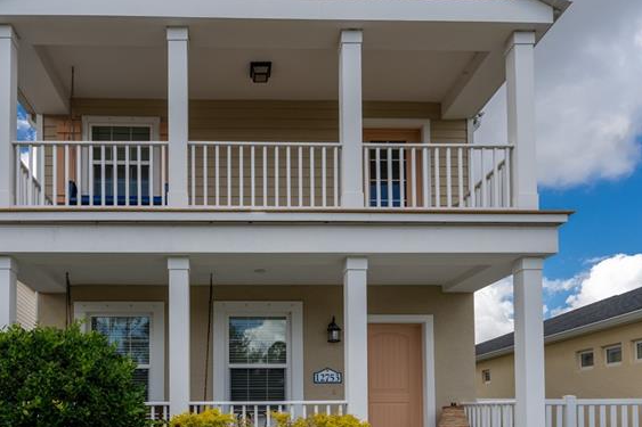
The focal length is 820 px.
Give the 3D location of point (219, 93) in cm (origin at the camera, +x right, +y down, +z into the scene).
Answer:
(-149, -176, 1188)

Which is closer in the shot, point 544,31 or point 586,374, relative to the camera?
point 544,31

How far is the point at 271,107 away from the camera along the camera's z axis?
40.0 feet

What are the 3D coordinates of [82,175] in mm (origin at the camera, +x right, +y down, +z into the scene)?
(-3363, -534, 11254)

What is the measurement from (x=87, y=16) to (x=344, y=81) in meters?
3.02

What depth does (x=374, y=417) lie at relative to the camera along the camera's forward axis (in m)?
11.7

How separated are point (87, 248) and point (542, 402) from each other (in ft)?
17.4

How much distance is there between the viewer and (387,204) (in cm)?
1210

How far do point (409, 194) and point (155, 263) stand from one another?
4389 mm

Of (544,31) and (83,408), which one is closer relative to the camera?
(83,408)

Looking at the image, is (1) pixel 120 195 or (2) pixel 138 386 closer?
(2) pixel 138 386

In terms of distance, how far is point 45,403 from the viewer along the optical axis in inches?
244

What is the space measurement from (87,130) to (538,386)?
23.1 feet

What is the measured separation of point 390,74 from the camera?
1132cm

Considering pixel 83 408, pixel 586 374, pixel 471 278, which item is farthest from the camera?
pixel 586 374

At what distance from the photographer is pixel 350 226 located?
919 centimetres

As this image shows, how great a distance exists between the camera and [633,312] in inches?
537

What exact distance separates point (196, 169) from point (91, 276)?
2291 millimetres

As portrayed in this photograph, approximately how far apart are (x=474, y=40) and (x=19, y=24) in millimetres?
5401

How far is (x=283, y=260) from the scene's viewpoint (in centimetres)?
948

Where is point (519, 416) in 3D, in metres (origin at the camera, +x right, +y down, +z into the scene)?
(2.21, 2.28, 9.44)

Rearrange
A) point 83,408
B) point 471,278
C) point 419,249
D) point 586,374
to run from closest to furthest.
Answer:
point 83,408 < point 419,249 < point 471,278 < point 586,374

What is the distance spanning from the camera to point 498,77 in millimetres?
11252
